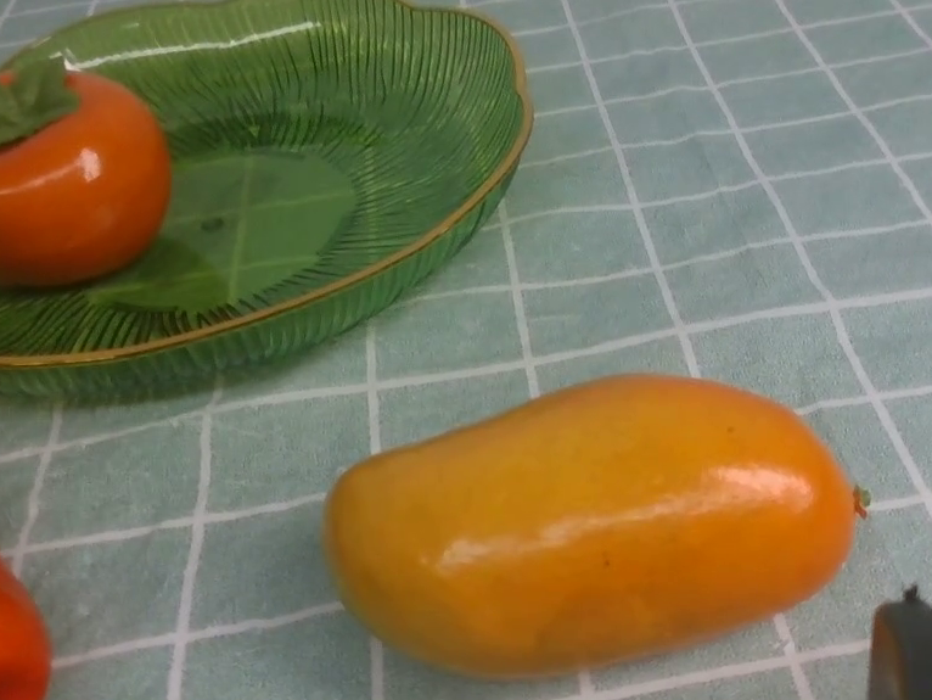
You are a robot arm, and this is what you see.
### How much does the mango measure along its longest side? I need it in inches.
~4.4 inches.

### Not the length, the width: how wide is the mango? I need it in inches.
~2.5 inches.

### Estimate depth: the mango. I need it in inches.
~8.9 inches.

